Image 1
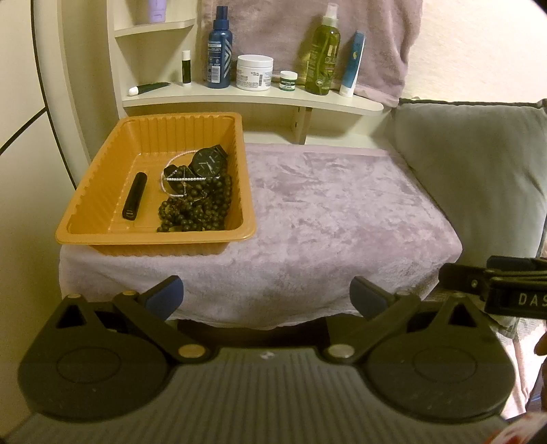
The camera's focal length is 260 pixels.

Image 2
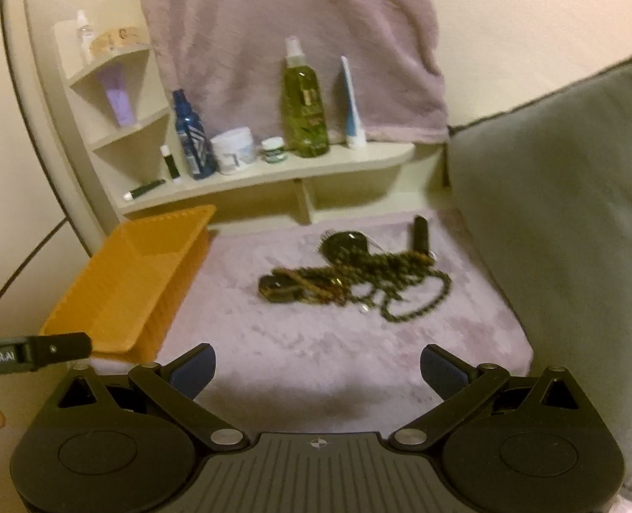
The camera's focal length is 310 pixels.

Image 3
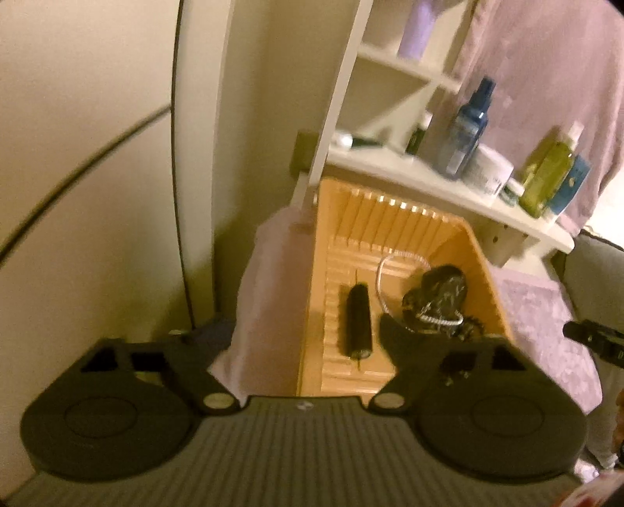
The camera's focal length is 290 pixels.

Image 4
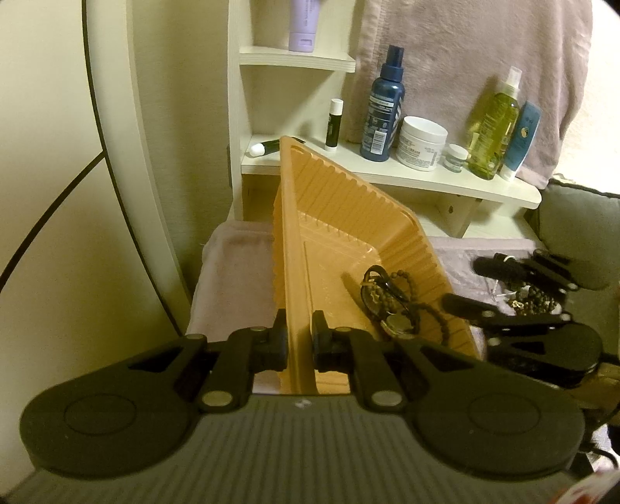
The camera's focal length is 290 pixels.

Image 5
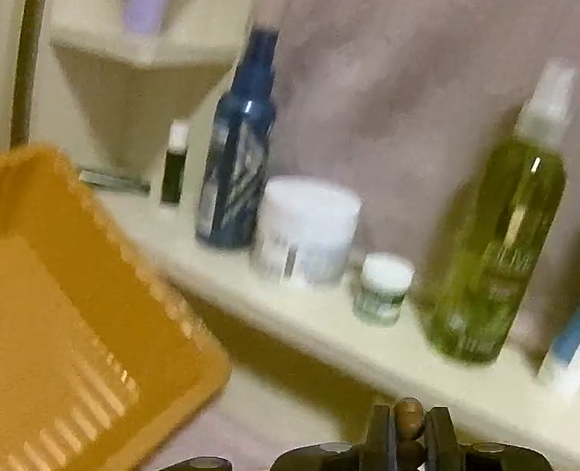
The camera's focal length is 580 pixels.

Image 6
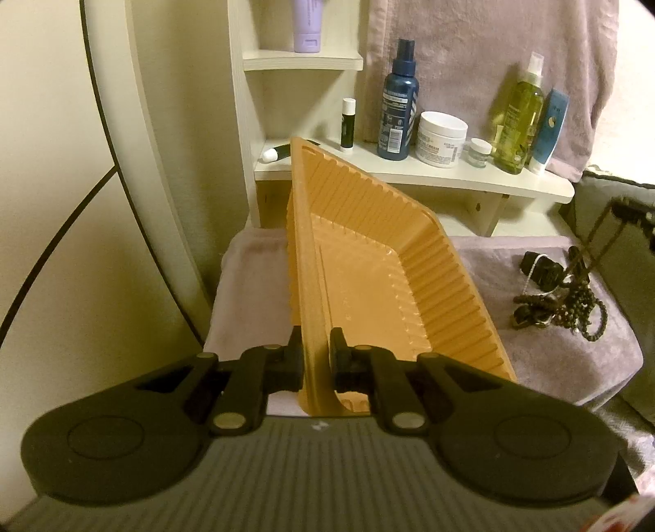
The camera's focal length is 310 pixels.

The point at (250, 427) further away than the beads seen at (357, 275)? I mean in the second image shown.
Nope

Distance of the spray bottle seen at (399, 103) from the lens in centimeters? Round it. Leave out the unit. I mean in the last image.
31

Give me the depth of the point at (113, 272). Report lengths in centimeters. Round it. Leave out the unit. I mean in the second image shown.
45

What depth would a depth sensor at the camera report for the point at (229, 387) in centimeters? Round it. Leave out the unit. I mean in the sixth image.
7

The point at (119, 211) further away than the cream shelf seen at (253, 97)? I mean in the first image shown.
Nope

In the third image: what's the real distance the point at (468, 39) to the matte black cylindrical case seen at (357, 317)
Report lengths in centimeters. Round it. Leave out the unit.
37

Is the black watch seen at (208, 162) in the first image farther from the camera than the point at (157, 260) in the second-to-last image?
Nope

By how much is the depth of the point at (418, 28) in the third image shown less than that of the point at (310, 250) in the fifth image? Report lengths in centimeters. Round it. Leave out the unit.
13

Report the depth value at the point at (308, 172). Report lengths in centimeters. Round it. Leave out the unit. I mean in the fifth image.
41

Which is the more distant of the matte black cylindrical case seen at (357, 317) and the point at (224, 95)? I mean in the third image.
point at (224, 95)

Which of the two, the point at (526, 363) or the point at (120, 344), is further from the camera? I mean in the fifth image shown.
point at (120, 344)

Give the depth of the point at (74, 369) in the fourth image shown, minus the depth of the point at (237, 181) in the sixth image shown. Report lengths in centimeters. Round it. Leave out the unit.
-18

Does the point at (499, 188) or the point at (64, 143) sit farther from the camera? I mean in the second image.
point at (64, 143)

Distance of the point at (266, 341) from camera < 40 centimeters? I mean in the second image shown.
Yep

